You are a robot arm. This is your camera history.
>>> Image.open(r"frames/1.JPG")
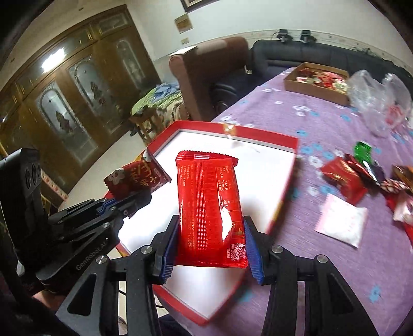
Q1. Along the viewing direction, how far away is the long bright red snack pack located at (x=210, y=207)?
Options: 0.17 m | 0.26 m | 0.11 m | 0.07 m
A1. 0.11 m

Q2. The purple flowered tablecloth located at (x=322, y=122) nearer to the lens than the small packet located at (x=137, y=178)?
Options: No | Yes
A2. No

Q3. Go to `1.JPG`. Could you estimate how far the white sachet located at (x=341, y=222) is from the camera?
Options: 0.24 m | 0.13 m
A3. 0.13 m

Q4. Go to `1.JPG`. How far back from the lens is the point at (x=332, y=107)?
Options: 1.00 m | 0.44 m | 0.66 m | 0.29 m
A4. 0.29 m

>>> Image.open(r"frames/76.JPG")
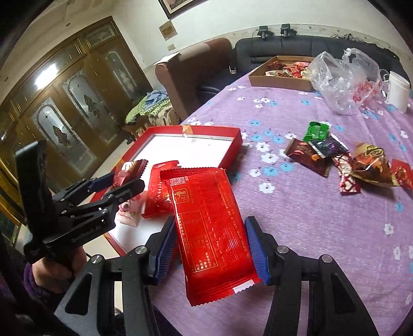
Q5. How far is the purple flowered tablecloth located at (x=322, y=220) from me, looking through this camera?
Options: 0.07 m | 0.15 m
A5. 0.15 m

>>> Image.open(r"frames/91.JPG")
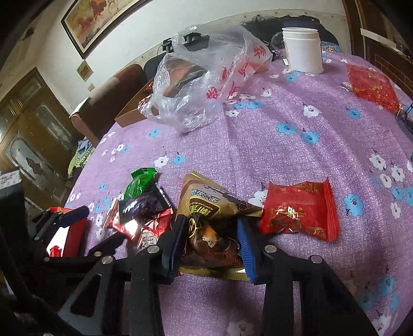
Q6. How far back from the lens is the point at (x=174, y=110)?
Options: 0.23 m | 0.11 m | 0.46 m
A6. 0.23 m

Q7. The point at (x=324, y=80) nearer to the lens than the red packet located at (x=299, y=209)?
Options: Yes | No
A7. No

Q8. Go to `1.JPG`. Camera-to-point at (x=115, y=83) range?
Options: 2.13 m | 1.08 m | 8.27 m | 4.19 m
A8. 2.13 m

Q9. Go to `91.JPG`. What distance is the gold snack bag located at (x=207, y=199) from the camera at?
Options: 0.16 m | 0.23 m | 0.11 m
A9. 0.11 m

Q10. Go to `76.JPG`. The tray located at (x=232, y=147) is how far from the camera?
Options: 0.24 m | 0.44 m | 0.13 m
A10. 0.24 m

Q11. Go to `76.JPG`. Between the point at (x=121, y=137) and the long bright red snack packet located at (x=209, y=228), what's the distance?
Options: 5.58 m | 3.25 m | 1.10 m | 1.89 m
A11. 3.25 m

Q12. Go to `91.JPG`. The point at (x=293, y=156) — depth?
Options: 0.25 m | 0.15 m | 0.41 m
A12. 0.15 m

